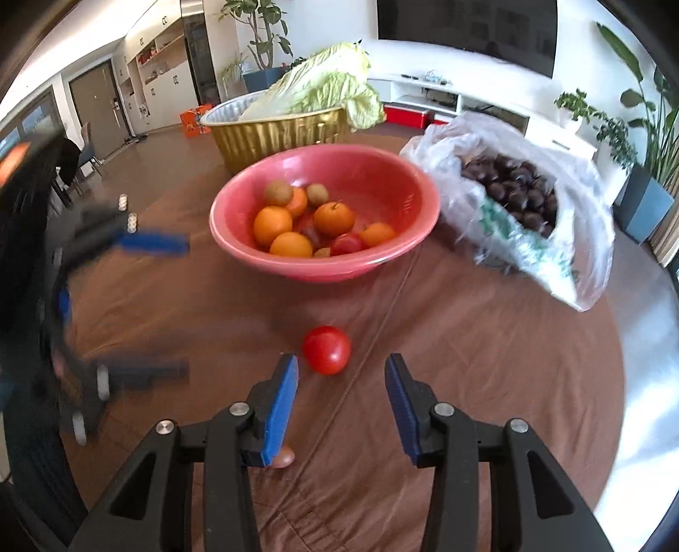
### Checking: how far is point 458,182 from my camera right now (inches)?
7.5 inches

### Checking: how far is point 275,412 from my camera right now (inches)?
3.1 inches

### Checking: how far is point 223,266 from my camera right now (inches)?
9.1 inches

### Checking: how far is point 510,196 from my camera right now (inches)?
9.1 inches

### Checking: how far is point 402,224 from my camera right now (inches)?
8.8 inches

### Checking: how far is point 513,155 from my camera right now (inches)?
8.8 inches

